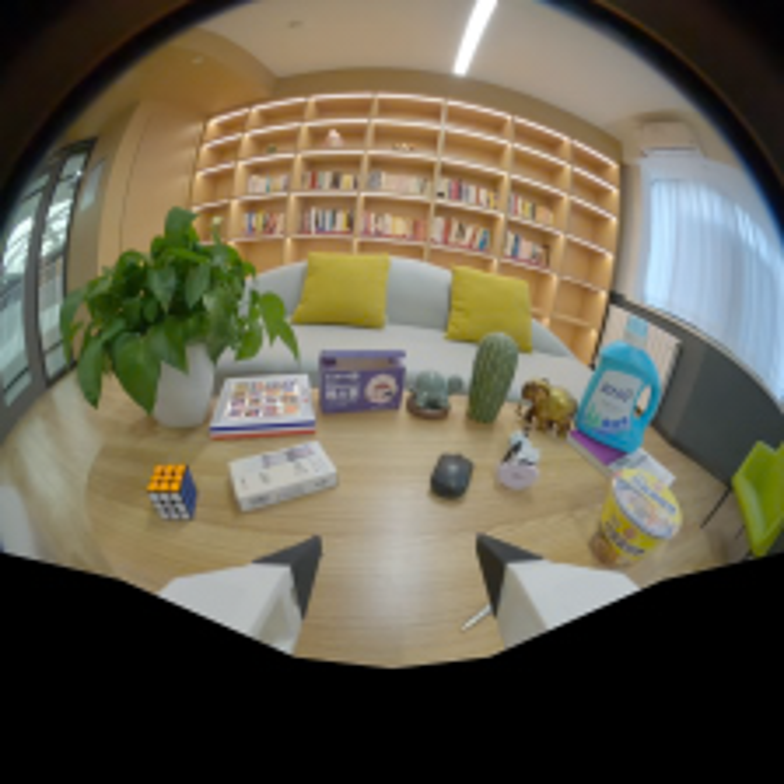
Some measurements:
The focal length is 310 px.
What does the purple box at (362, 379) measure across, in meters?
0.161
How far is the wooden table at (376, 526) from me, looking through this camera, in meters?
0.356
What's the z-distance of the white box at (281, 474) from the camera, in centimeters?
38.0
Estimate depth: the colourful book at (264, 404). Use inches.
20.9
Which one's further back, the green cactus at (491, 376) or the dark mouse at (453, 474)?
green cactus
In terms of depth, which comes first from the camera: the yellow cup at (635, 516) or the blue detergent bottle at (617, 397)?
yellow cup
